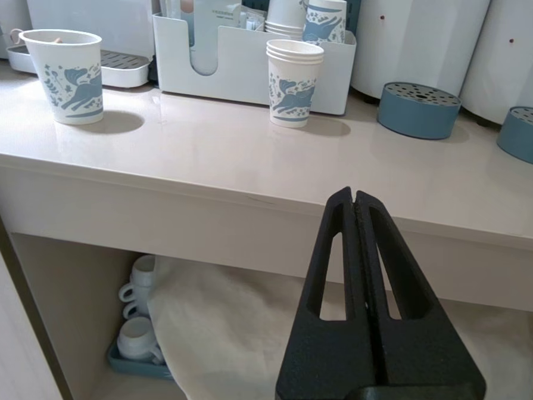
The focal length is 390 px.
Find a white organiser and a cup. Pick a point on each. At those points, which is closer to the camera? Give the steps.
White organiser: pixel (236, 84), depth: about 56.5 cm
Cup: pixel (66, 57), depth: about 39.8 cm
Comparison: 39.8 < 56.5
Closer to the camera: cup
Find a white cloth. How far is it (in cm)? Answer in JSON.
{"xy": [223, 307], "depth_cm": 67.8}
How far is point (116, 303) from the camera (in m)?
0.73
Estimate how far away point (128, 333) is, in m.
0.71
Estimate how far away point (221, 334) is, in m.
0.67
